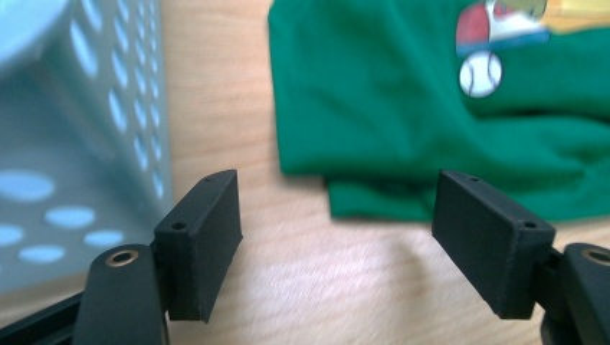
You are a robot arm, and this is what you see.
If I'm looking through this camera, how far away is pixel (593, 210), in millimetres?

108 mm

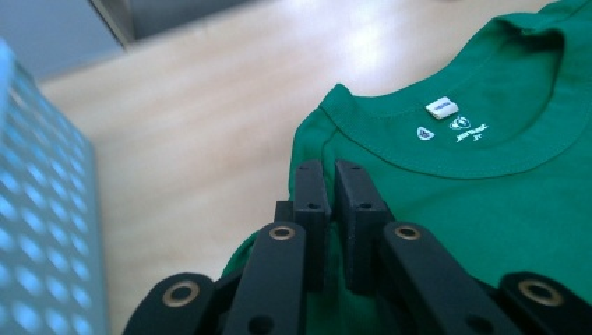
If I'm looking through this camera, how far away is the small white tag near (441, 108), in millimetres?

196 mm

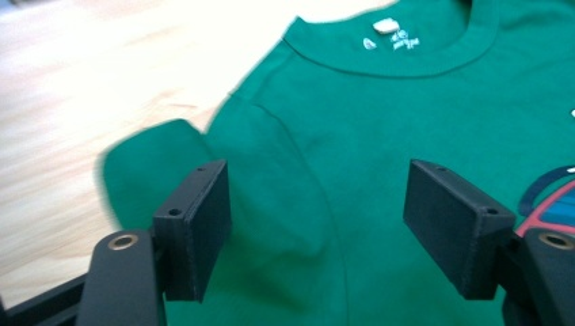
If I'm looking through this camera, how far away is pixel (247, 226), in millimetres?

112 mm

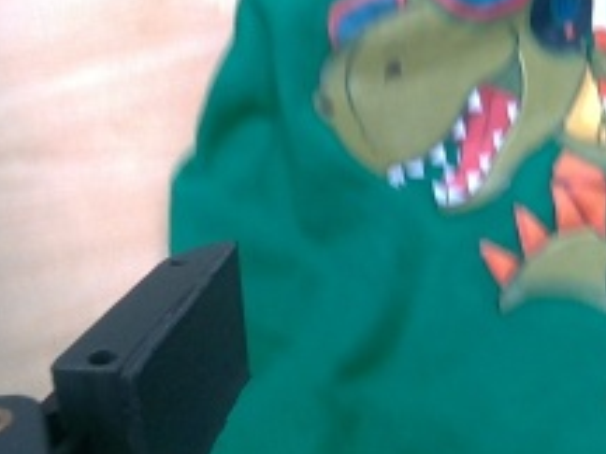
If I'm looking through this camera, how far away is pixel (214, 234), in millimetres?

192 mm

